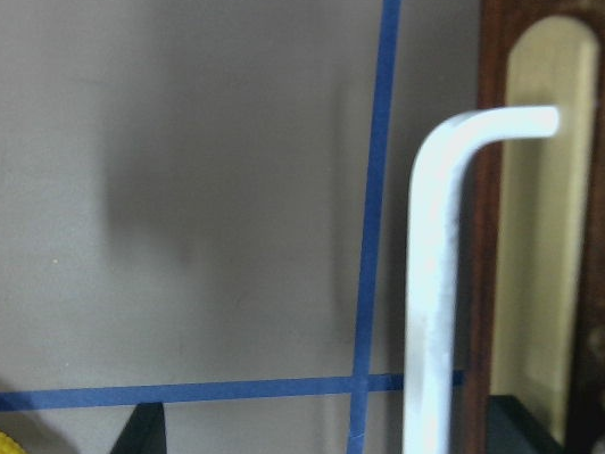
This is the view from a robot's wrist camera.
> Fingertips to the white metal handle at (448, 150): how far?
8.6 cm
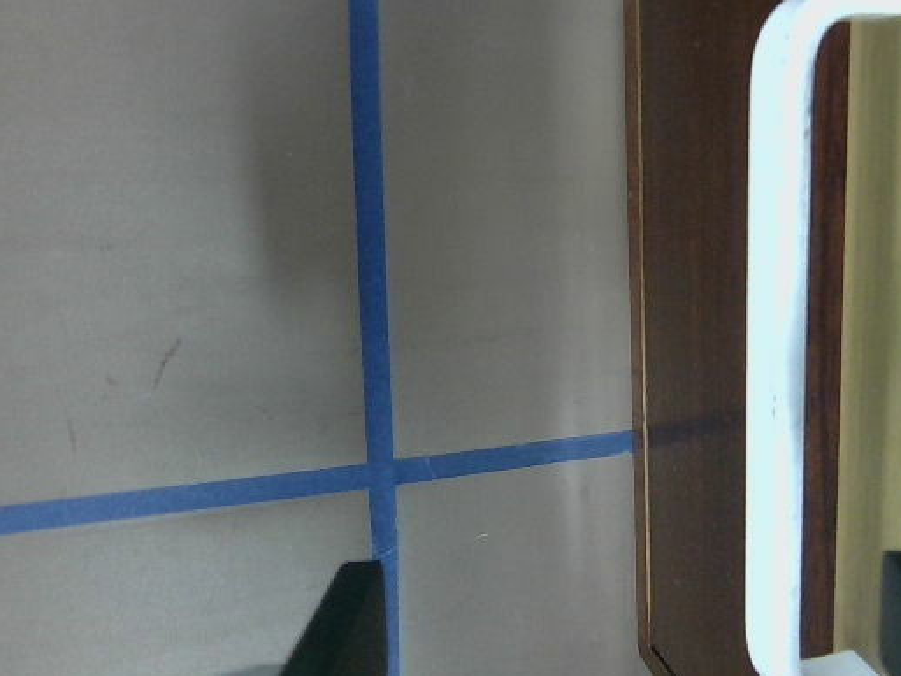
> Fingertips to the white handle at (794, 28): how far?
11.2 cm
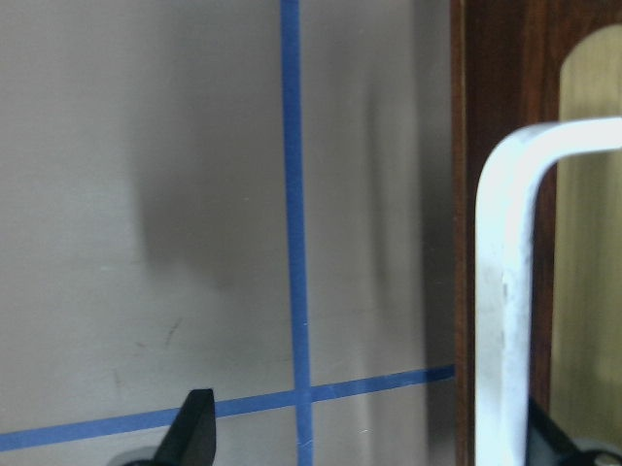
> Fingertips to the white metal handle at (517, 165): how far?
9.6 cm
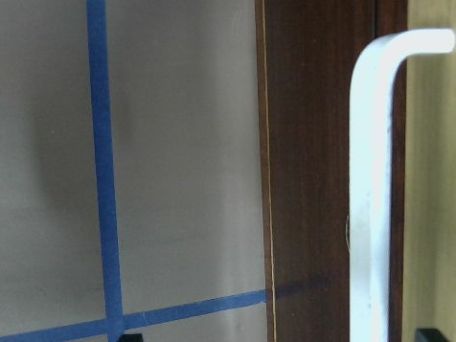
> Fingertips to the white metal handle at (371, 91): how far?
9.3 cm
